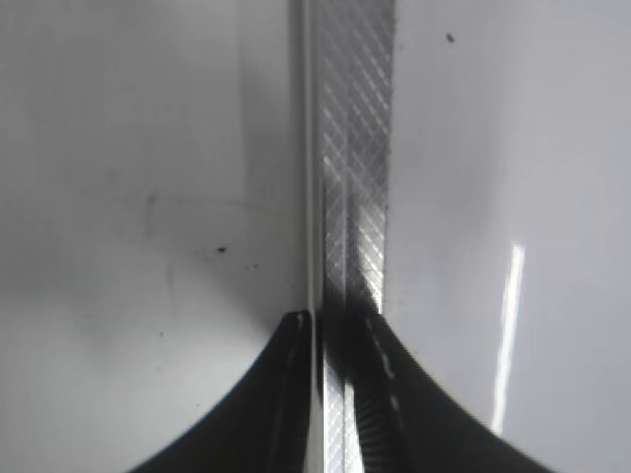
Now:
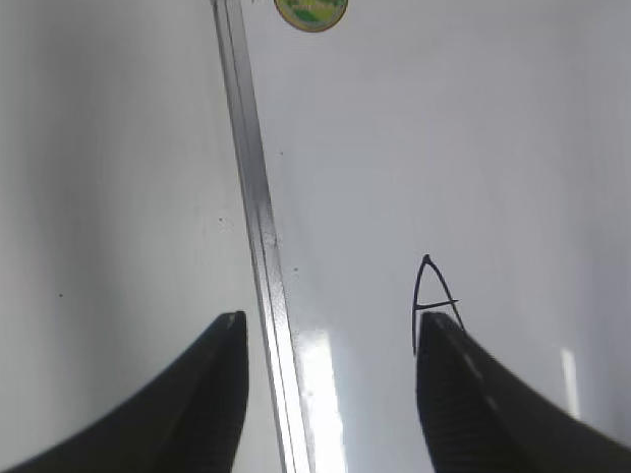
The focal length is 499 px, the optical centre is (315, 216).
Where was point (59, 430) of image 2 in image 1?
out of view
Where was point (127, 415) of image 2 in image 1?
on the gripper
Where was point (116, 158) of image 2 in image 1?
out of view
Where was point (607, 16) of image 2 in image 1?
out of view
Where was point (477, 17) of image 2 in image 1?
out of view
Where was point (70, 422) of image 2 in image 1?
out of view
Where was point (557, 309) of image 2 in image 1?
out of view
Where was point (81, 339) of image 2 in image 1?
out of view
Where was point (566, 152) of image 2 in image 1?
out of view
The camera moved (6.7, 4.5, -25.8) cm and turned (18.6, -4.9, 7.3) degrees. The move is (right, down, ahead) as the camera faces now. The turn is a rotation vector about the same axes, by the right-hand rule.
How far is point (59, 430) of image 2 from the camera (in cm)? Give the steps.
Match in image 1: out of view, so can't triangulate
Depth ≈ 34.7 cm
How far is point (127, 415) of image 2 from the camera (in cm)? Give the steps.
Match in image 1: it moves with the camera, so can't triangulate
Depth ≈ 7.6 cm
